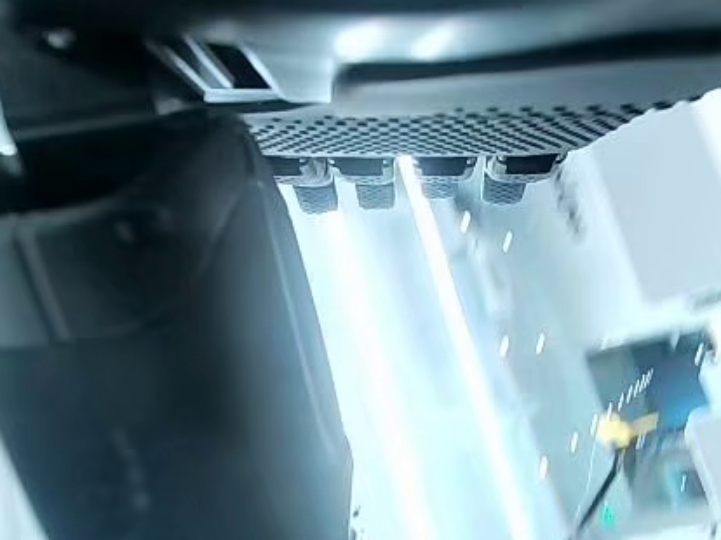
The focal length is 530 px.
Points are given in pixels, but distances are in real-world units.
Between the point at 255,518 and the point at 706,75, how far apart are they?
0.077 meters

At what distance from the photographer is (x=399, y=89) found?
0.068 metres

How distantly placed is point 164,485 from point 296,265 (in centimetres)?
3.0

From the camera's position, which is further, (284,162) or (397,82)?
(284,162)

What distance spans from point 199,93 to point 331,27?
18mm

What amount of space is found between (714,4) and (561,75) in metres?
0.017

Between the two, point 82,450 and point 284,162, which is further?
point 284,162

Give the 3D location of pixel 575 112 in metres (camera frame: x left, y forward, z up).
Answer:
(-0.032, 0.078, 0.024)

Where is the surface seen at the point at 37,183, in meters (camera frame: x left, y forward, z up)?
(0.031, 0.055, 0.008)

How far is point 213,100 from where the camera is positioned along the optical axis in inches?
2.70

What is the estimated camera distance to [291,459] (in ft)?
0.214

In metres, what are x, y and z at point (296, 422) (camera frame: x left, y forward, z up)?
(0.008, 0.066, -0.019)

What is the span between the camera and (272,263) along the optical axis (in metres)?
0.063

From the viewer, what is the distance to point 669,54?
0.059 metres

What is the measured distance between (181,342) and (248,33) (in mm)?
32

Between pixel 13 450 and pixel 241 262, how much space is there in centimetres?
3.1

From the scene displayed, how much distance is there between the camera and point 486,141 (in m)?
0.093

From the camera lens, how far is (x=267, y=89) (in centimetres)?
6.9

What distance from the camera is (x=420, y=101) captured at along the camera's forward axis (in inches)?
2.82

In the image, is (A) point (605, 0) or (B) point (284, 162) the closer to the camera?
(A) point (605, 0)

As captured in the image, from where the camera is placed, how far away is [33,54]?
56mm
